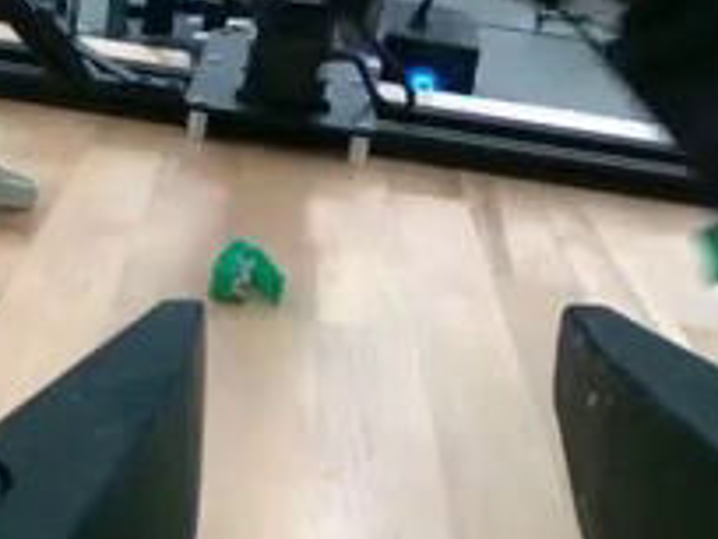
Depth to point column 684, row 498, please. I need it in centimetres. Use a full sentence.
Measured from the camera, point column 684, row 498 is 8 centimetres away.
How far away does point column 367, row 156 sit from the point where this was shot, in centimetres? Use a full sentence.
From the viewpoint of this photo, point column 367, row 156 is 75 centimetres away.
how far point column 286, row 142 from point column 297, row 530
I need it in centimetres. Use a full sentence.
Measured point to point, point column 286, row 142 and point column 297, row 530 are 39 centimetres apart.
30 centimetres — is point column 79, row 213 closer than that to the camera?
Nope
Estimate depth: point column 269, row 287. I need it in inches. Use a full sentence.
The camera is separated from point column 269, row 287 by 21 inches.
